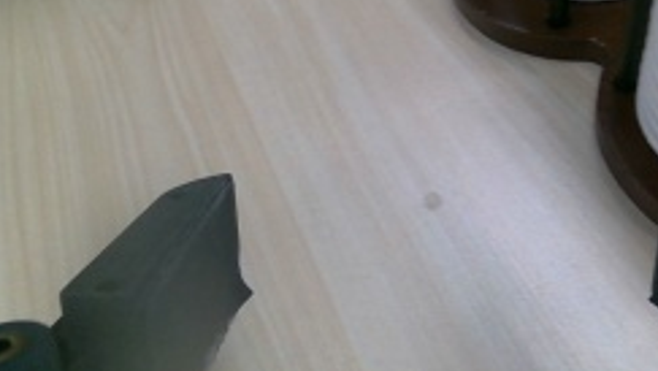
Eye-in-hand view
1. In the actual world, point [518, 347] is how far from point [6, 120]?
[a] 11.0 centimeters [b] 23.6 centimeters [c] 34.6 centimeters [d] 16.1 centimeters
b
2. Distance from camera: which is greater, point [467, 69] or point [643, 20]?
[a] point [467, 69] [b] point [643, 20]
a
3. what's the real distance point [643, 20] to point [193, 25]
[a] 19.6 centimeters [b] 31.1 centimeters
a
